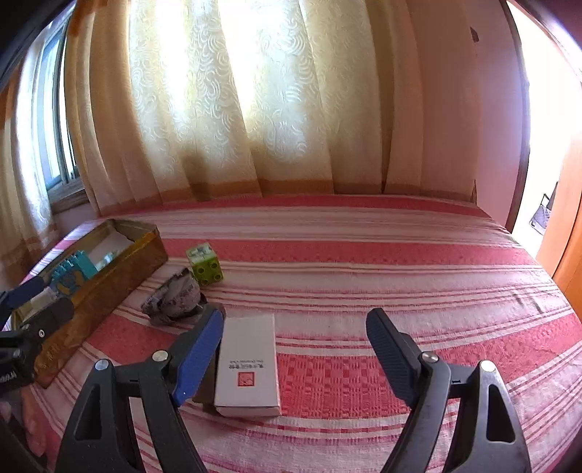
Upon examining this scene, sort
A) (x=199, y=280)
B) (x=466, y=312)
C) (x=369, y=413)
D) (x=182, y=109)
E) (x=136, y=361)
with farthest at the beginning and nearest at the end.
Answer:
1. (x=182, y=109)
2. (x=199, y=280)
3. (x=466, y=312)
4. (x=136, y=361)
5. (x=369, y=413)

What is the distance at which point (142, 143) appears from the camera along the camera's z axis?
0.380 meters

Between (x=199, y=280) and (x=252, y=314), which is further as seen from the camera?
(x=199, y=280)

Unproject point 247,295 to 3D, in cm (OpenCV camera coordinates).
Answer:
(-4.8, 4.7, 22.4)

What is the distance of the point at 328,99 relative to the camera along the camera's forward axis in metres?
0.352

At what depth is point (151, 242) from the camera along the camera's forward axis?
254 millimetres

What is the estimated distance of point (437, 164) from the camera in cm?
37.8

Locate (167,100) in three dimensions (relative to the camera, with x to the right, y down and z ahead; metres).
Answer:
(-0.277, -0.329, 0.351)

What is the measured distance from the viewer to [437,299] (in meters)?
0.196

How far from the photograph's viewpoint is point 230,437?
0.106 metres

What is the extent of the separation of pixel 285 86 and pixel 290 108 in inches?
1.74

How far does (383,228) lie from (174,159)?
43.9 centimetres

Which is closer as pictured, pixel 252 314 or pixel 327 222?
pixel 252 314

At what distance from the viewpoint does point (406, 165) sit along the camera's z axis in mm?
388

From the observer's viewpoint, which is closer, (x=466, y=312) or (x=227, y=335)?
(x=227, y=335)

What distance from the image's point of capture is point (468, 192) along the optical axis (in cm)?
40.1

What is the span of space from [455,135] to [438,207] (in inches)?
6.59

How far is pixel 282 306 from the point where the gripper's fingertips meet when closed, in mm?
82

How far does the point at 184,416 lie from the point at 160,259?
8.64 inches

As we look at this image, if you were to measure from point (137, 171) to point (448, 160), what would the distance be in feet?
2.341

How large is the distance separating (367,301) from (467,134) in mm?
432

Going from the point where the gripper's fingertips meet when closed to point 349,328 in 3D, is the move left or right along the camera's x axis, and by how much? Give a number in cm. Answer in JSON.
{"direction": "right", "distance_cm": 4.7}

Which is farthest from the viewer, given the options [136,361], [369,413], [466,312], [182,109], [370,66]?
[182,109]

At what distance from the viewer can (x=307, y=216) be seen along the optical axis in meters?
0.368

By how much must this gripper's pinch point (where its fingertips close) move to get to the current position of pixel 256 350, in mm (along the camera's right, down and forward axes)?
(-26, 32, 12)

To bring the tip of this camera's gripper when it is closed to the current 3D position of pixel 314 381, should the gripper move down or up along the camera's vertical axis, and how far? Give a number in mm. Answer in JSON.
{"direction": "down", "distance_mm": 59}

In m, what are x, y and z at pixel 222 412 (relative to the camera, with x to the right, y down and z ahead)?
(-0.045, 0.103, 0.110)
